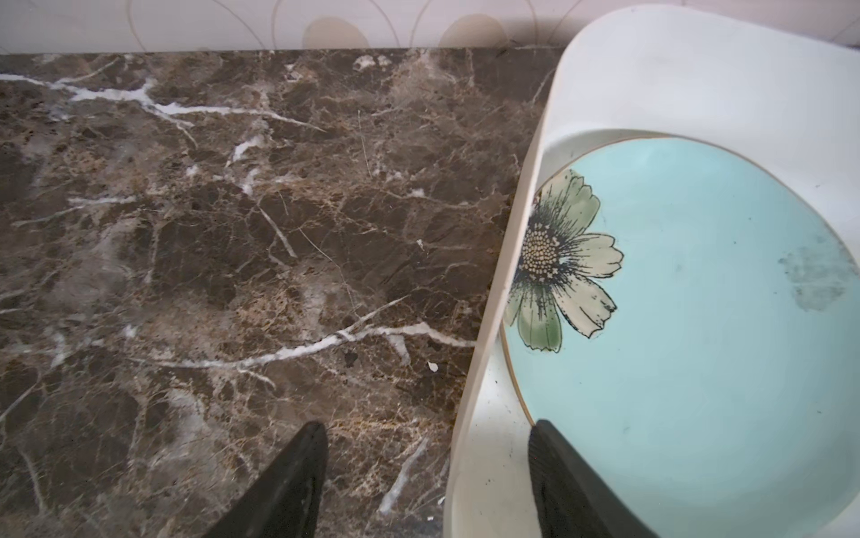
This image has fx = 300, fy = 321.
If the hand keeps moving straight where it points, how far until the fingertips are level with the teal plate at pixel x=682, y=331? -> The teal plate at pixel x=682, y=331: 74 millimetres.
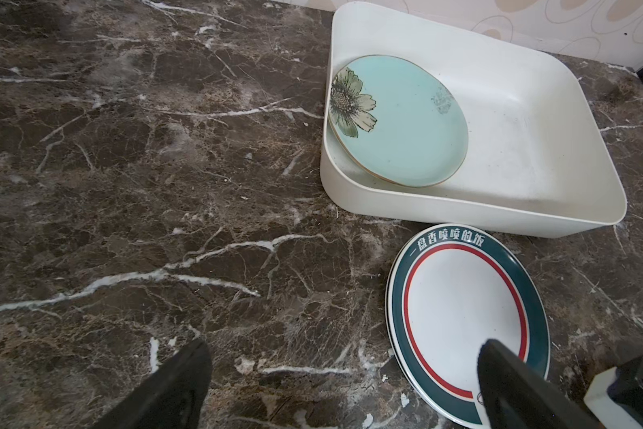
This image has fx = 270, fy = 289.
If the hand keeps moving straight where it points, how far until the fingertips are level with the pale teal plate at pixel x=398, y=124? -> The pale teal plate at pixel x=398, y=124: 315 millimetres.
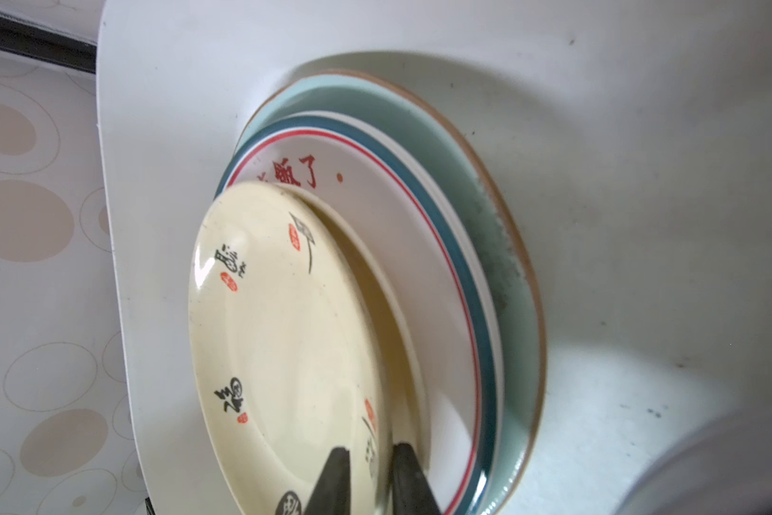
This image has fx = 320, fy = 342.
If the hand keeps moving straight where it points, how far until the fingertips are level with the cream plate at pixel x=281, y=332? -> The cream plate at pixel x=281, y=332: 63 millimetres.
